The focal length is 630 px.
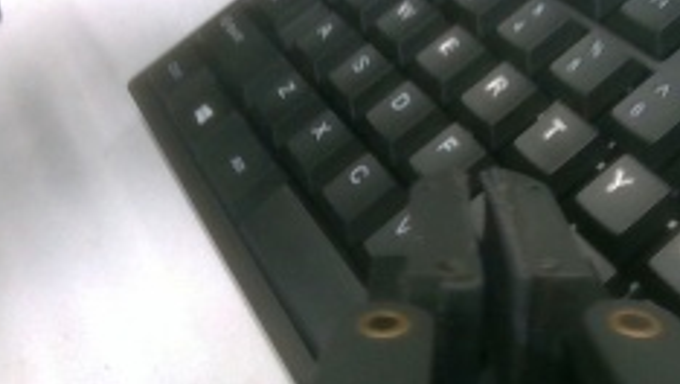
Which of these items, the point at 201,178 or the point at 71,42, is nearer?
the point at 201,178

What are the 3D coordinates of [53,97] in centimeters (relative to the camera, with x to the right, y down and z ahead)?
(-10.3, -3.4, 24.2)

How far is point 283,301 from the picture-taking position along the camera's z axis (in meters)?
0.140

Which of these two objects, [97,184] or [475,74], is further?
[97,184]

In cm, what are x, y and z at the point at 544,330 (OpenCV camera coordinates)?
(2.4, 1.6, 7.1)

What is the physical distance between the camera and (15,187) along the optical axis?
0.730ft

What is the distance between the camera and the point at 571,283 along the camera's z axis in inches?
2.74

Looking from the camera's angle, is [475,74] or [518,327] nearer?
[518,327]

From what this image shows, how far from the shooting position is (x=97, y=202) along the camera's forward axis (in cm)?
20.4

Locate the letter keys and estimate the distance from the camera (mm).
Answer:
[556,138], 128 mm

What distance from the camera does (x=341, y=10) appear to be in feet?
0.597

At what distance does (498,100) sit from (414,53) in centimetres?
3.1

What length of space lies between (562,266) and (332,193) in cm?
8.0

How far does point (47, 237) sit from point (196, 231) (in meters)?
0.053

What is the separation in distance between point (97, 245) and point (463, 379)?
0.148 metres

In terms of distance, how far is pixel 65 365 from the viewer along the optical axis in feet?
0.579

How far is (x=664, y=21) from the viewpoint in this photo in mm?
131

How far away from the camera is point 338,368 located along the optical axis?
0.061 meters
